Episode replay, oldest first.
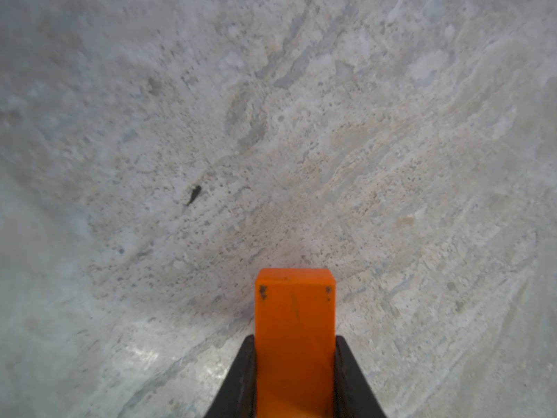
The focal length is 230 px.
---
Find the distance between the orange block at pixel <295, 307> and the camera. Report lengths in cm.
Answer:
8.1 cm
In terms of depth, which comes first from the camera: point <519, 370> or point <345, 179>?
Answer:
point <345, 179>
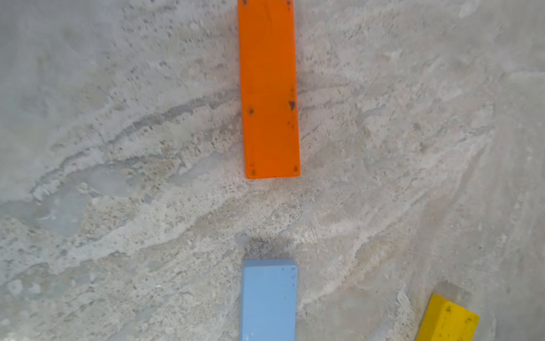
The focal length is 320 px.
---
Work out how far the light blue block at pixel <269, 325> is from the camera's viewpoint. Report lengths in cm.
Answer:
16.9 cm
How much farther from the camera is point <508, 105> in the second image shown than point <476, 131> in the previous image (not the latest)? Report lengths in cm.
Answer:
9.3 cm
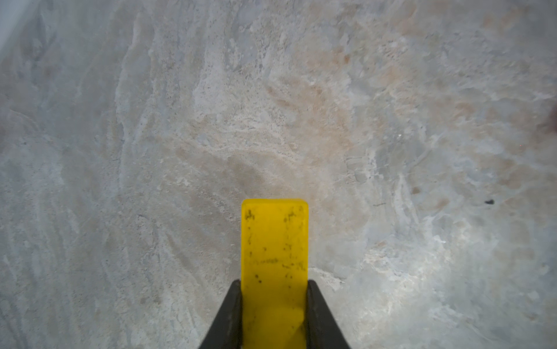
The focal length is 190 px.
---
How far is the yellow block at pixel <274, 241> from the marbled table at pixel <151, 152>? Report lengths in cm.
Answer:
13.1 cm
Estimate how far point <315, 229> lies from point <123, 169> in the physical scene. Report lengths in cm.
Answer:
16.0 cm
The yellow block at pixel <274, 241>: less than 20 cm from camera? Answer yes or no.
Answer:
yes
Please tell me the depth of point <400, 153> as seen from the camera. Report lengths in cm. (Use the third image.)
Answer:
13.0 cm
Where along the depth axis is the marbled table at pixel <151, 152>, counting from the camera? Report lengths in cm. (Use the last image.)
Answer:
15.6 cm
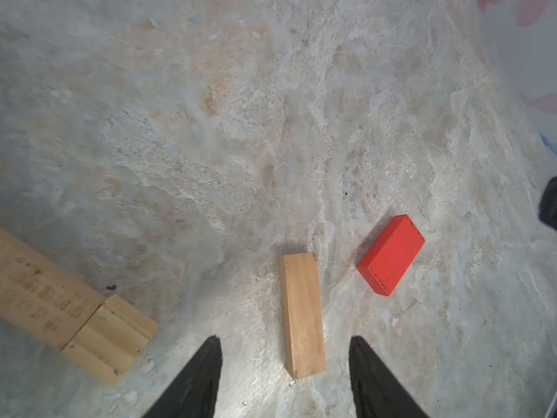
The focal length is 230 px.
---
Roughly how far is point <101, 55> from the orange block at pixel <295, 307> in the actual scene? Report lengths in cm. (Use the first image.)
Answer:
11.4 cm
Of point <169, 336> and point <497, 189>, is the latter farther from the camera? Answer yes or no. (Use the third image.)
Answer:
no
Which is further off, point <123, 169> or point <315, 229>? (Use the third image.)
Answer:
point <123, 169>
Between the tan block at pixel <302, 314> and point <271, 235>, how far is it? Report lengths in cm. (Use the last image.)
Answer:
5.5 cm
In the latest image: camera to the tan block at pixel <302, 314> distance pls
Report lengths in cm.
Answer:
15.9 cm
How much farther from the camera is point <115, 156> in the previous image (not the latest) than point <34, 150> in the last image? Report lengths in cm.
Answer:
2.7 cm
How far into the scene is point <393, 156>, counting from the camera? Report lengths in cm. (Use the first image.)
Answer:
11.4 cm
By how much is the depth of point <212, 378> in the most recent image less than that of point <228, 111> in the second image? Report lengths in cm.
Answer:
9.7 cm
